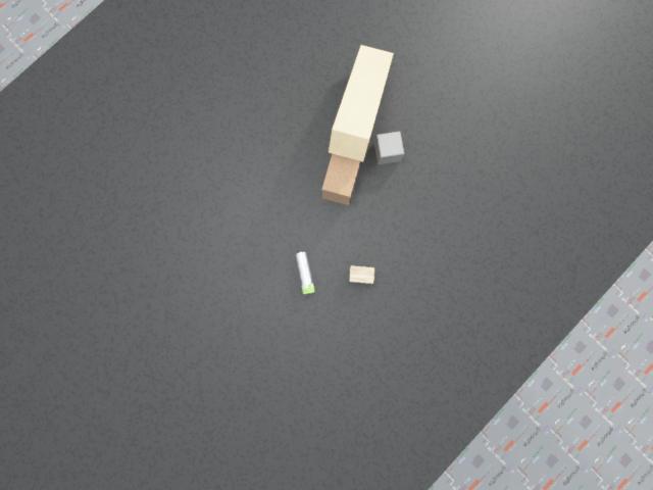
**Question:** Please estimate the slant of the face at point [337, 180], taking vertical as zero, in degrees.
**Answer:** 90°.

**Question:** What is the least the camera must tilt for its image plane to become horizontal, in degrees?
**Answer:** 7°.

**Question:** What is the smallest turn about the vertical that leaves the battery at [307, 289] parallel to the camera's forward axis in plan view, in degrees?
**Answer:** 11°.

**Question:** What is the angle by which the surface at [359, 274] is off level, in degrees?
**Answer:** 0°.

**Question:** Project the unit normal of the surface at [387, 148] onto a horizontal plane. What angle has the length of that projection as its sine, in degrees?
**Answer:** 0°.

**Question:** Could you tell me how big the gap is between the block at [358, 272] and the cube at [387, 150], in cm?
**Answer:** 17.3 cm.

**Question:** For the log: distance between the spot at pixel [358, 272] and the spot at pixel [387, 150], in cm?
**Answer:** 19.7 cm.

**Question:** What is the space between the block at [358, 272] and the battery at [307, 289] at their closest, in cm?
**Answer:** 5.7 cm.

